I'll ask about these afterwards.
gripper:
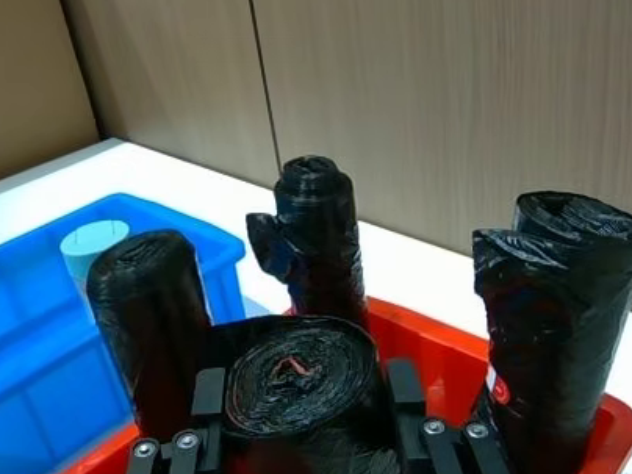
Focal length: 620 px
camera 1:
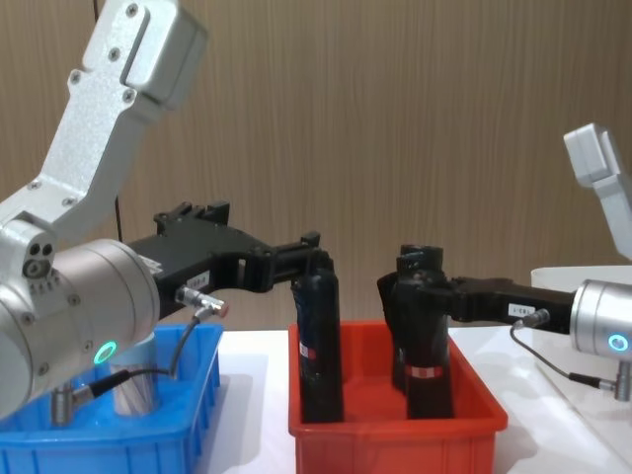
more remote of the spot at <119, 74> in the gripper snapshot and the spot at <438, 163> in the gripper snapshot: the spot at <119, 74> in the gripper snapshot
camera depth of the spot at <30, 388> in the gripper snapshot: 13.2 inches
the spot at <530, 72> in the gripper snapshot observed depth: 15.8 inches
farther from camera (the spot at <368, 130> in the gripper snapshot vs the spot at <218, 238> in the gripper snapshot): the spot at <368, 130> in the gripper snapshot
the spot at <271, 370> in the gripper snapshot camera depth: 6.0 inches
